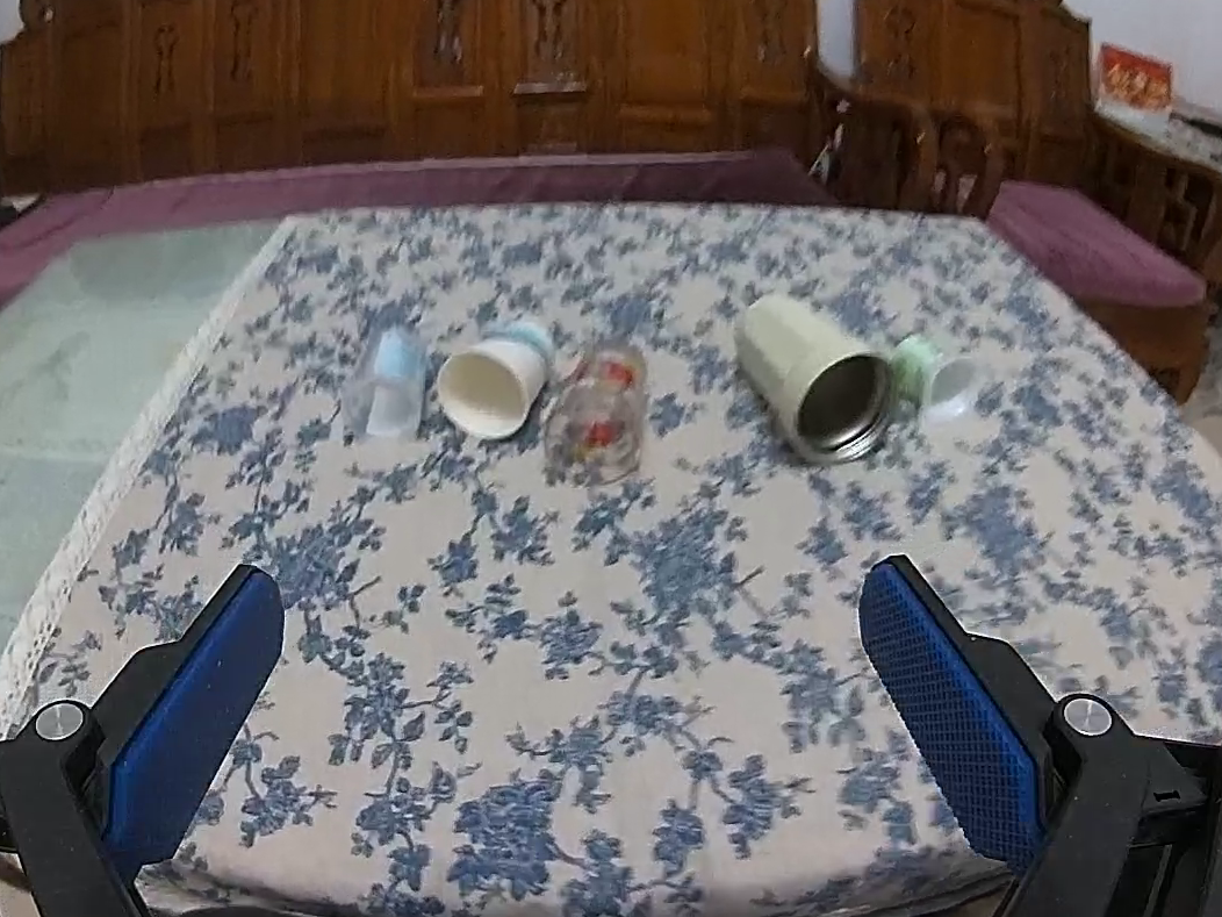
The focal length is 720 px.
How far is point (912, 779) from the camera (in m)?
0.288
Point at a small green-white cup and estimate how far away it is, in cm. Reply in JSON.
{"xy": [931, 380], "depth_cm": 51.4}
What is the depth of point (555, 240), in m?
0.833
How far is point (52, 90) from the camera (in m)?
1.413
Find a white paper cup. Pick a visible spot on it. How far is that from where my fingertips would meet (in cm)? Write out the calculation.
Where the fingertips would meet: pixel (569, 551), depth: about 13.1 cm
White paper cup: pixel (491, 386), depth: about 51.4 cm
Forward = object depth - fingertip depth = 51.4 - 13.1 = 38.3 cm
Right of the fingertips: about -5.6 cm
Down from the fingertips: about -1.9 cm
Distance = sqrt(forward^2 + right^2 + down^2) = sqrt(38.3^2 + (-5.6)^2 + (-1.9)^2) = 38.8 cm
